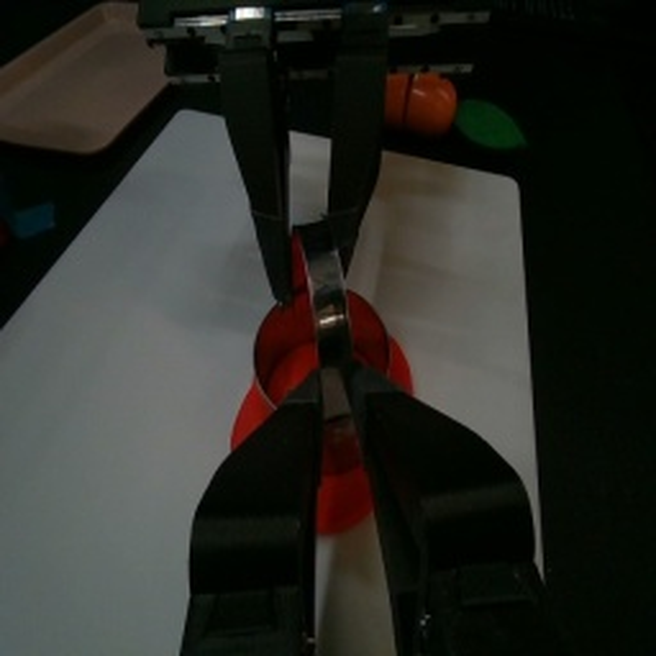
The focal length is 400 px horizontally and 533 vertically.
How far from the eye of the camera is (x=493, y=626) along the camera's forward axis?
65 millimetres

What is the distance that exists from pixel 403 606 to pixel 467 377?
4.11 inches

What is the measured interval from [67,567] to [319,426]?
103 mm

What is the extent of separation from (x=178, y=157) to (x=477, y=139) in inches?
8.28

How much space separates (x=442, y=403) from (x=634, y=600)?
85 mm

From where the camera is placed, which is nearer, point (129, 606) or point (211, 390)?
point (129, 606)

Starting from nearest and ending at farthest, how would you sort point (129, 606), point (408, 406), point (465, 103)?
point (408, 406) < point (129, 606) < point (465, 103)

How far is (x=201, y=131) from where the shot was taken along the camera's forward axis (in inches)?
11.07

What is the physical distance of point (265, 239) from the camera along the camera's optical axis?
0.16 m

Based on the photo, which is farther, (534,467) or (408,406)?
(534,467)

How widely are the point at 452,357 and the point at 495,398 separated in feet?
0.08

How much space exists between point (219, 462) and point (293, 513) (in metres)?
0.10

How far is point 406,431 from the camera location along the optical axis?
0.323 ft

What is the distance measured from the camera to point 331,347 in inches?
5.32

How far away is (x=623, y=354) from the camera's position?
19.7 cm

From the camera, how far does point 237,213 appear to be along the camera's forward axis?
239mm

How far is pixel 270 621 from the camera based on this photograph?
6.7 cm

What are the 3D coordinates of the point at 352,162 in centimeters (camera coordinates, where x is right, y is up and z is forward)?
(0.8, 4.8, 14.9)

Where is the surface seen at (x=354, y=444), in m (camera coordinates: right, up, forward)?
(0.009, -0.032, 0.153)

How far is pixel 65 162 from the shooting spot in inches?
10.28

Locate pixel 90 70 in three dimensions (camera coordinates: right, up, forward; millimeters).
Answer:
(-193, 159, 318)

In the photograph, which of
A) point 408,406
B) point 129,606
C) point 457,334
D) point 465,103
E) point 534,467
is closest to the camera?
point 408,406

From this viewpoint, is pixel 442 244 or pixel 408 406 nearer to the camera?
pixel 408 406
